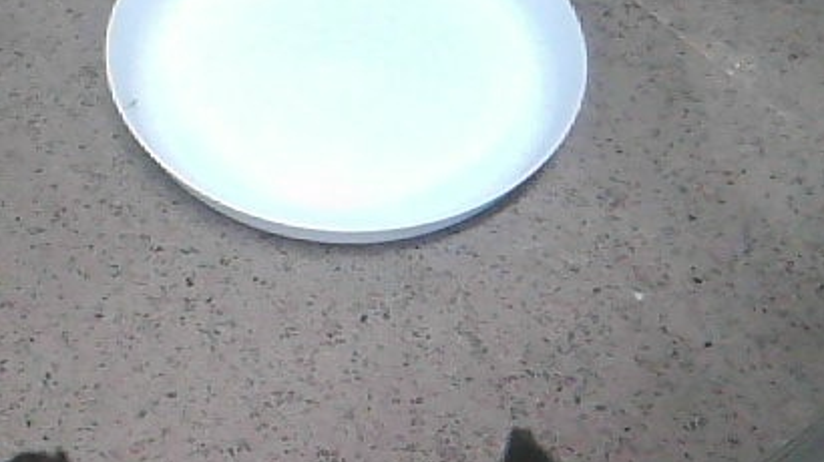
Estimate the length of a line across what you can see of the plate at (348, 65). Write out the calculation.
True span ≈ 18.1 cm
Opposite edges: (107, 66), (585, 66)
Span in the image = 585 − 107 = 478 px
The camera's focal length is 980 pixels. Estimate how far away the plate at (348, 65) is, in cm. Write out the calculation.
Distance = focal length × true span / span in the image = 980 × 18.1 / 478 = 37.1 cm
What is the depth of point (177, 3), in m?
0.40
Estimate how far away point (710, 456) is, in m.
0.31
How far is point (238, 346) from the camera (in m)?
0.33
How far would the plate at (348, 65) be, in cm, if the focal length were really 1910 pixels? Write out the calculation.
Distance = focal length × true span / span in the image = 1910 × 18.1 / 478 = 72.3 cm
